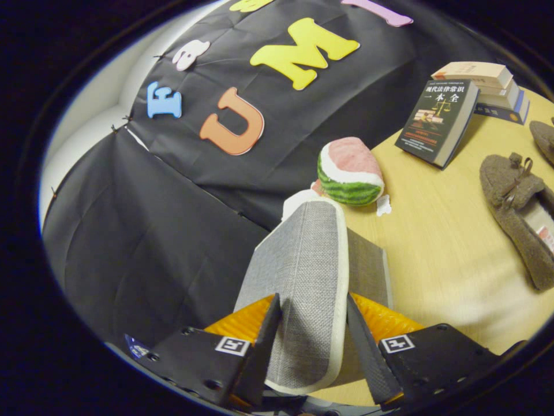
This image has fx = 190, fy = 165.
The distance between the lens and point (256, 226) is 1092 millimeters.
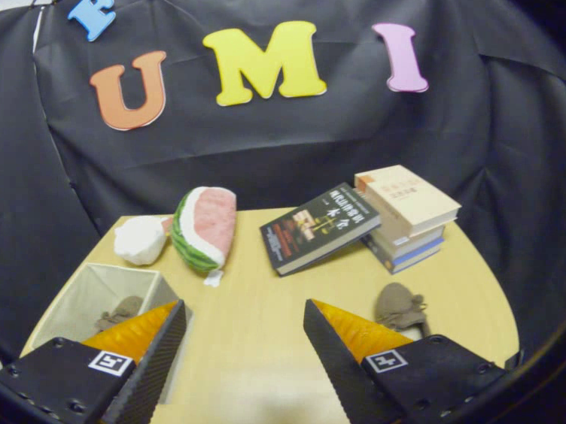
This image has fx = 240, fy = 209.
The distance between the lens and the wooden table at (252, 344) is 366 millimeters.
